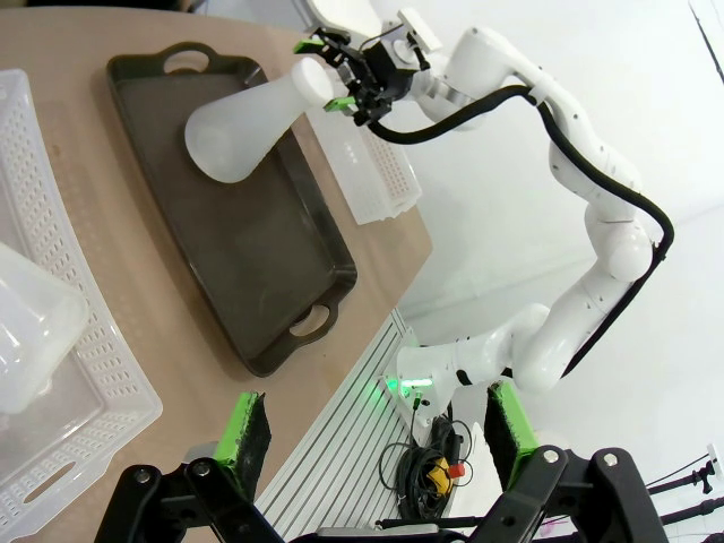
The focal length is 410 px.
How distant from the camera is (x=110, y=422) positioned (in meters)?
0.263

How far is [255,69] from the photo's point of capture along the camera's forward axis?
0.555 metres

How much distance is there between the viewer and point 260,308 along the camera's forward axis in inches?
19.04

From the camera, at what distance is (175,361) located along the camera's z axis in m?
0.365

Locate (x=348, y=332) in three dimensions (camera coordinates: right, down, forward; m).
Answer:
(-0.020, 0.086, 0.637)

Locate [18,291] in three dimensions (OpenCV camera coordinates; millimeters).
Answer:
(-206, 9, 185)

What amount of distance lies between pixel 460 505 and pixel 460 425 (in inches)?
10.83

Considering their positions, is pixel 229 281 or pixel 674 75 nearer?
pixel 229 281

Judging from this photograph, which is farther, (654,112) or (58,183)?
(654,112)

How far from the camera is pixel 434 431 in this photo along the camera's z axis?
1110 mm

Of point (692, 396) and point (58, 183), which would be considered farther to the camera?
point (692, 396)

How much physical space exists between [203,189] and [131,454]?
0.984ft

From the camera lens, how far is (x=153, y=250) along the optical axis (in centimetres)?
37.5

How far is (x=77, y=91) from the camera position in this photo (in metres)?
0.319

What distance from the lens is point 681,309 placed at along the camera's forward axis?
130.9 centimetres

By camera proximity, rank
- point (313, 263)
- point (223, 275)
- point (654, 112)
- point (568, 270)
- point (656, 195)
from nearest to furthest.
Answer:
point (223, 275) → point (313, 263) → point (654, 112) → point (656, 195) → point (568, 270)

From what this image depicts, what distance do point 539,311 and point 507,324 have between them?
82 mm

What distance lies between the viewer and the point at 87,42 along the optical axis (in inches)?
13.12

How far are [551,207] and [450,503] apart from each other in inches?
45.86

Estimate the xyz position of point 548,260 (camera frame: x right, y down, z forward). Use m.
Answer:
(0.787, -0.068, 1.613)

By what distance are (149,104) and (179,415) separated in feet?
1.124

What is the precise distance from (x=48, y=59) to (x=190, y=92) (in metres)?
0.203

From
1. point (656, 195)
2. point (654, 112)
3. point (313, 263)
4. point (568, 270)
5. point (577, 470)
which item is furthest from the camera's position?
point (568, 270)
